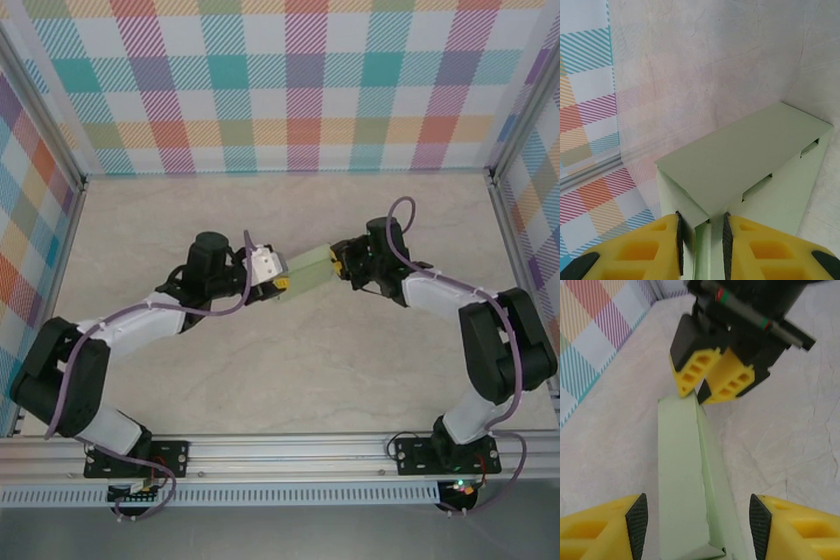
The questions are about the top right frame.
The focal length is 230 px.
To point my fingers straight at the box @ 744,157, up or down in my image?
Up.
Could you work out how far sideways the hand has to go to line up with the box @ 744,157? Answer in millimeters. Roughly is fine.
19 millimetres to the right.
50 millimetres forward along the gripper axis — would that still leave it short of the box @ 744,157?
No.
